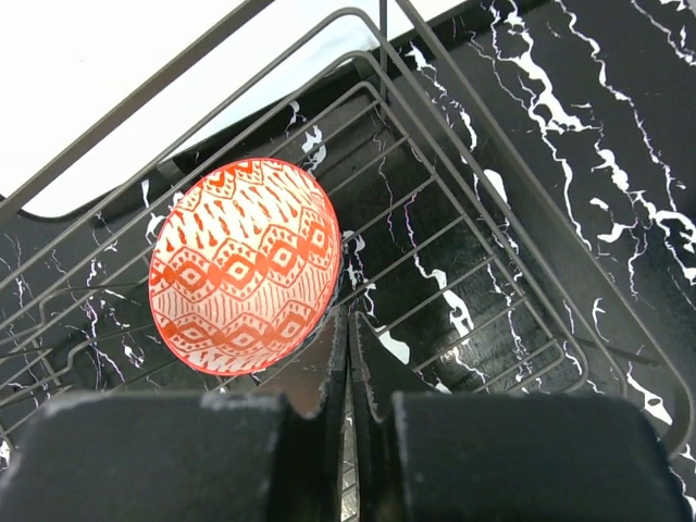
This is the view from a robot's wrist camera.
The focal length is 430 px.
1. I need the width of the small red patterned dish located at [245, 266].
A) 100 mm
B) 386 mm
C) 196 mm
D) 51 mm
A) 100 mm
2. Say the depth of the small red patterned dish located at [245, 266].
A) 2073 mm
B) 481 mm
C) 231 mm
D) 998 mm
C) 231 mm
